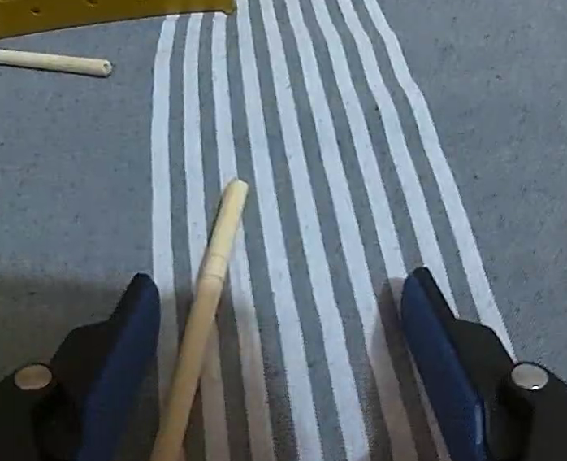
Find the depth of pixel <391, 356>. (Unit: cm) 11.4 centimeters.
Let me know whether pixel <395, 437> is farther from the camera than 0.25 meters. No.
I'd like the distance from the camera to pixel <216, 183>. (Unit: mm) 143 millimeters.
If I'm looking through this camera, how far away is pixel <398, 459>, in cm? 10.2 centimeters.
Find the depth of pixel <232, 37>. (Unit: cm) 17.7 centimeters.
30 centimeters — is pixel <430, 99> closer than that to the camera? Yes.
